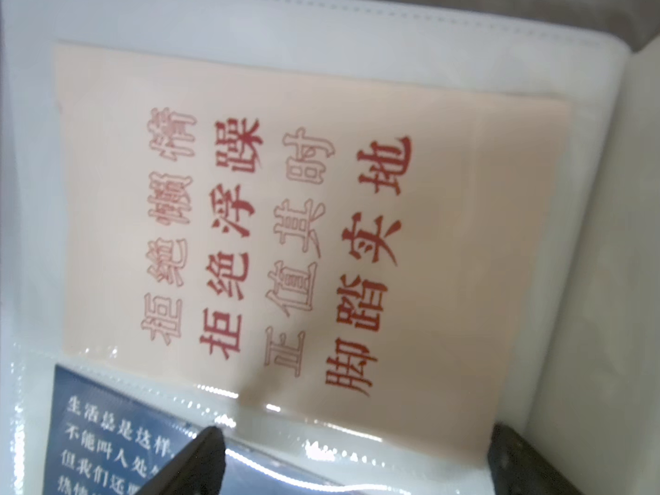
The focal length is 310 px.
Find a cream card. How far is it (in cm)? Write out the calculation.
Position in the image: (305, 230)
Endpoints: (68, 228), (530, 280)
Size in the image = √((530 − 68)² + (280 − 228)²) = 465 px
Physical size ≈ 13.5 cm
Distance = focal length × physical size / size in the image = 310 × 13.5 / 465 = 9.0 cm
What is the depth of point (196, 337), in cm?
9.5
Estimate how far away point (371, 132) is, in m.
0.081
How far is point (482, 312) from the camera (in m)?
0.083
